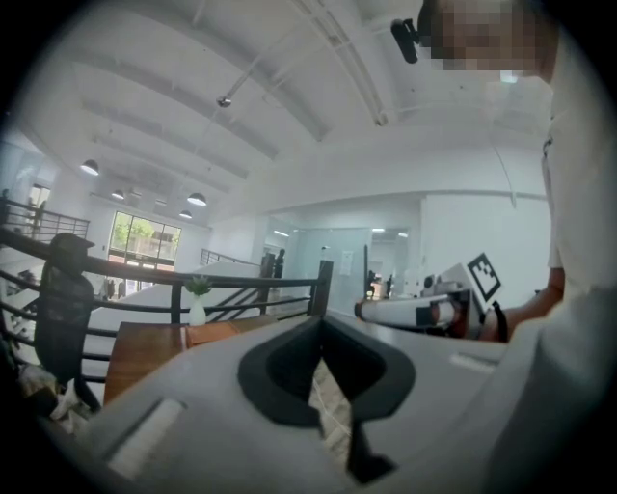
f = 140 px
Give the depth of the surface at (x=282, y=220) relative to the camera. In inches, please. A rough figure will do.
around 189 inches
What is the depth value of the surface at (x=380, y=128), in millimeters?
around 1925 millimeters
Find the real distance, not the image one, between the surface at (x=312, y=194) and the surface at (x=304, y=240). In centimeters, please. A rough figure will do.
around 287 centimeters
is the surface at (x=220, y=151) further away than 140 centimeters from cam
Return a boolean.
true
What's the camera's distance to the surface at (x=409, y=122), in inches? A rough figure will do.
around 62 inches
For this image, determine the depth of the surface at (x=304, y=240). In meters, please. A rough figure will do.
around 5.21 meters
